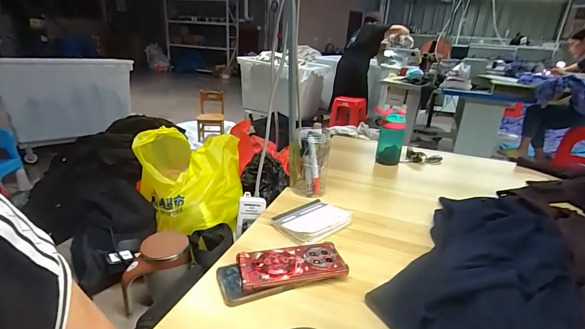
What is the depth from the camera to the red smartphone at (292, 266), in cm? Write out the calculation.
Opposite edges: (240, 272), (342, 258)
Actual size parallel to the image plane ≈ 16.3 cm
Size in pixels = √((342 − 240)² + (272 − 258)²) = 103 px
Focal length ≈ 320 px
Distance = focal length × actual size / size in pixels = 320 × 16.3 / 103 = 50.6 cm
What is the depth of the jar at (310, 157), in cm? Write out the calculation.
Opposite edges: (315, 127), (307, 196)
Actual size parallel to the image plane ≈ 16.7 cm
Size in pixels = √((315 − 307)² + (196 − 127)²) = 69 px
Distance = focal length × actual size / size in pixels = 320 × 16.7 / 69 = 77.4 cm
